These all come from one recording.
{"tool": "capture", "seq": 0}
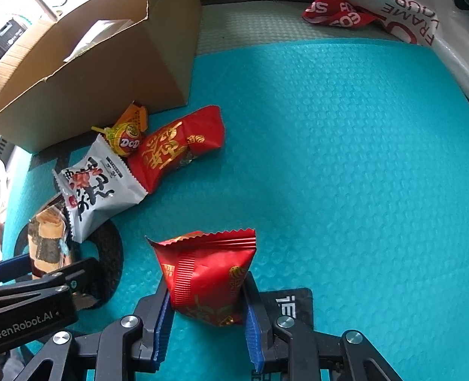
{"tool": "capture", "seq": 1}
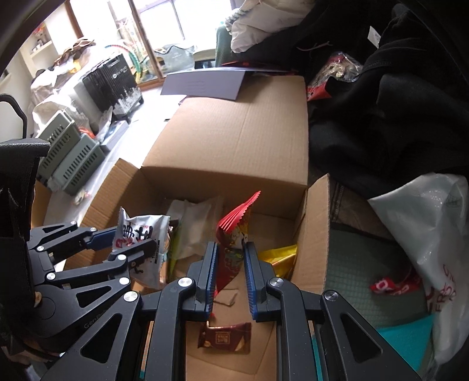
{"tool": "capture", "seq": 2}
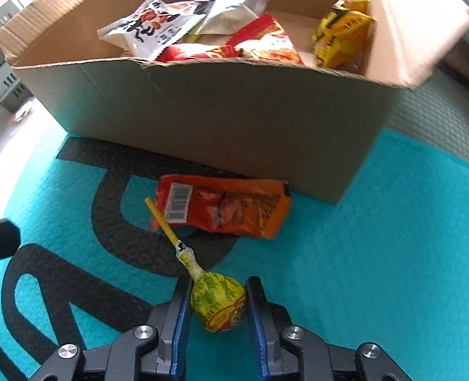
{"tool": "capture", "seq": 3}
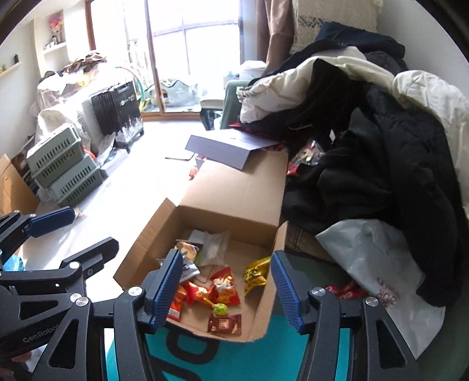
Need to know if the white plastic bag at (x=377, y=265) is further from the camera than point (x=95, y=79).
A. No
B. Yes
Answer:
A.
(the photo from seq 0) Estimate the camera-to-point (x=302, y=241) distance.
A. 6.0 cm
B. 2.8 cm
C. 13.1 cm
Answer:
C.
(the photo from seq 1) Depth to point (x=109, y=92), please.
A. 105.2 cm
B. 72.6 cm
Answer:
A.
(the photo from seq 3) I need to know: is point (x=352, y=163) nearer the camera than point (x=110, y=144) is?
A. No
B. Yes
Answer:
B.
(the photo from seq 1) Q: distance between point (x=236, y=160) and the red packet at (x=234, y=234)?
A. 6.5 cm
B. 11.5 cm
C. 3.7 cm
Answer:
B.
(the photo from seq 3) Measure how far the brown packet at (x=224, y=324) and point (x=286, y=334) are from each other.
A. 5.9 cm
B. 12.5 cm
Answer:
B.
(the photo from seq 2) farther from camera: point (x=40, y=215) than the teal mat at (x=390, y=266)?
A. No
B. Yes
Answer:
B.
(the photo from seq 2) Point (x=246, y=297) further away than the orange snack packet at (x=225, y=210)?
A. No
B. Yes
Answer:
A.
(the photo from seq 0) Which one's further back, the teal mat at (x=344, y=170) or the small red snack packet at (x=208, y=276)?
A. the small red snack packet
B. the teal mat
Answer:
B.
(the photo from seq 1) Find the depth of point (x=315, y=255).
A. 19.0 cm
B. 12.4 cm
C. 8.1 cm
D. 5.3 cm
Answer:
B.
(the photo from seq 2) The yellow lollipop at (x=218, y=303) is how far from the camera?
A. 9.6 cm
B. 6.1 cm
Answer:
A.
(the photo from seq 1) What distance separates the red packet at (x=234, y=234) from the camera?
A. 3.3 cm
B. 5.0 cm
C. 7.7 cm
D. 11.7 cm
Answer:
D.
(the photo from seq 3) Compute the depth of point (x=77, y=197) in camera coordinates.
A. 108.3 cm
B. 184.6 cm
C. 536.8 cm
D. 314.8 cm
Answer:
A.
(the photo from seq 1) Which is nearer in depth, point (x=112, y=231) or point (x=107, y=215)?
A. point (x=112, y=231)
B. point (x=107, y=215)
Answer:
A.
